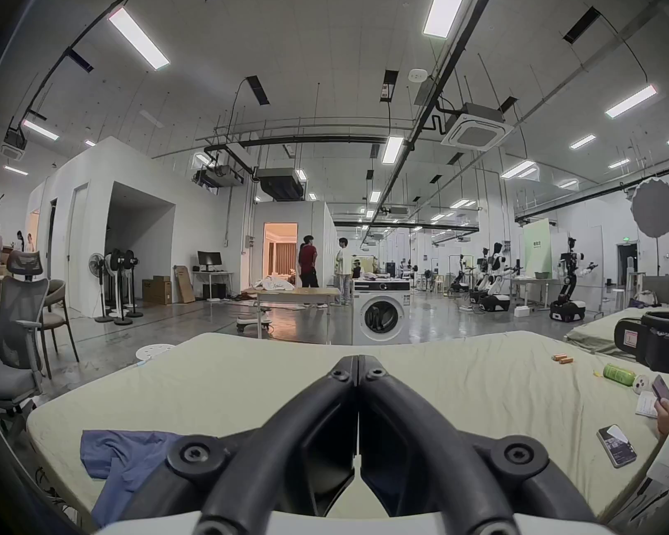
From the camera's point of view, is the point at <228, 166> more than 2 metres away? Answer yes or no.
yes

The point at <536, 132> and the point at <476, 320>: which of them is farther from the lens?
That would be the point at <536, 132>.

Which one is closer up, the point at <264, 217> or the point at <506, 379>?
The point at <506, 379>, by the look of it.

